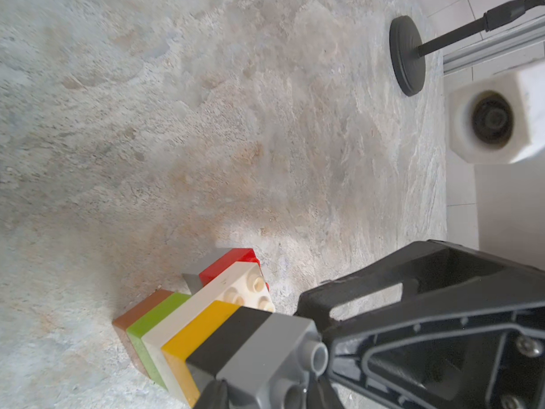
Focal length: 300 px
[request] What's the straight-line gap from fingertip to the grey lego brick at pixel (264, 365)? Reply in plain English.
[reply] The separation between the fingertips and the grey lego brick at pixel (264, 365) measures 1.0 centimetres.
